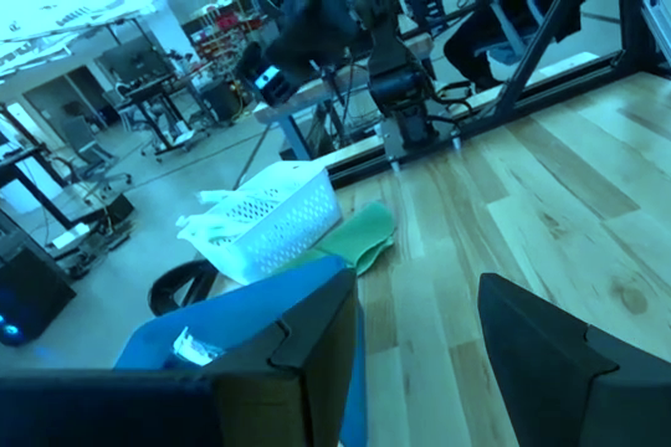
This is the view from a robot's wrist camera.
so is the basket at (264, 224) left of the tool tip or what yes
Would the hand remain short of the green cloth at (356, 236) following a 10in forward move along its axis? yes
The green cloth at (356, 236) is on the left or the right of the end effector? left
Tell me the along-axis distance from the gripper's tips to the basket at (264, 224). approx. 14.8in
